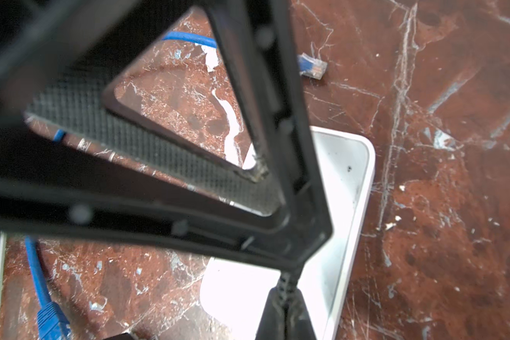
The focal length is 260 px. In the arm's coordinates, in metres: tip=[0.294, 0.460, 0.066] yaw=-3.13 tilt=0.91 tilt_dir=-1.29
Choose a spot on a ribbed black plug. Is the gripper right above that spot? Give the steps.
Ribbed black plug: pixel (284, 286)
Where the gripper would land: (310, 288)
Offset right in the image ~ 0.005 m (measured parallel to the ground, though from here the point appears left of the landing spot)
Offset up in the image ~ 0.005 m
Image right, in the arm's axes = (cos(yaw), sin(yaw)) = (cos(-3.13), sin(-3.13)) = (-1.000, -0.012)
Image up, in the arm's axes = (-sin(yaw), cos(yaw)) = (0.012, -1.000)
Move = offset right * image right + offset up * image up = 0.005 * (-1.000, -0.012) + 0.005 * (0.012, -1.000) = (-0.005, -0.005) m
Target = tip + move = (0.294, 0.460) + (-0.005, -0.005) = (0.289, 0.455) m
Distance to move = sqrt((-0.005)**2 + (-0.005)**2) = 0.007 m
Lined up (within 0.02 m)? 0.007 < 0.02, so yes
